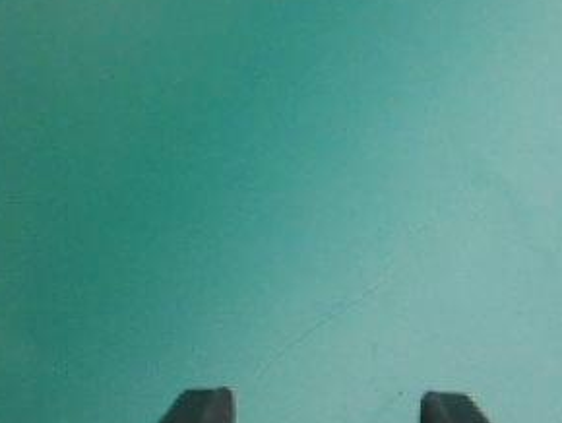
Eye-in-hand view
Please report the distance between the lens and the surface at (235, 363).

0.400 m or so.

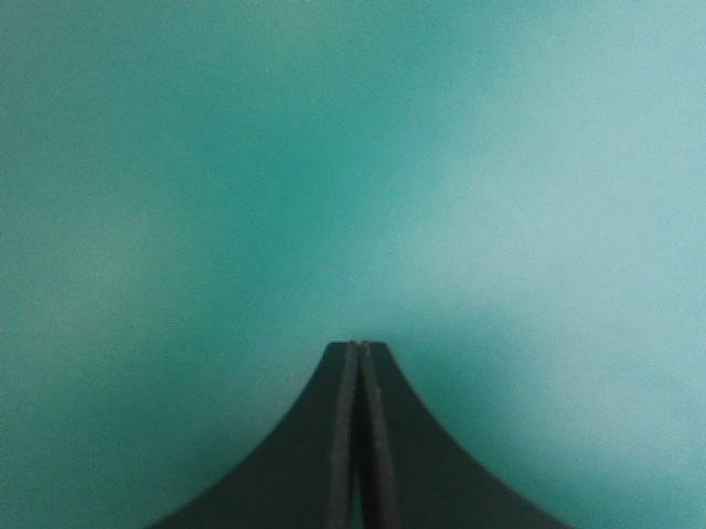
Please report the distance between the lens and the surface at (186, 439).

0.137 m or so.

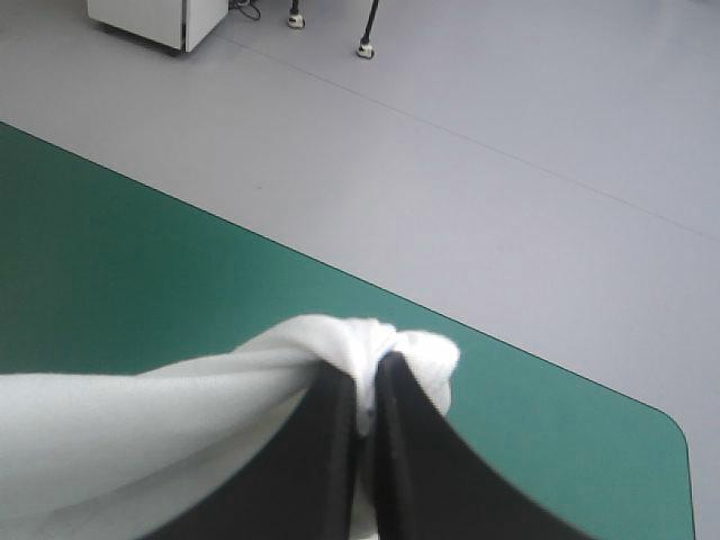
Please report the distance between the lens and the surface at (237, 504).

0.066 m or so.

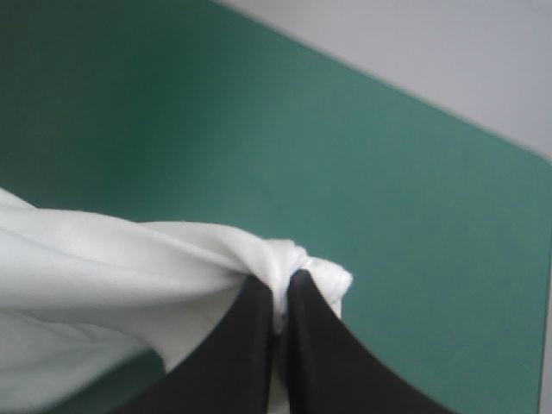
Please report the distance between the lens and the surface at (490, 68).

0.723 m or so.

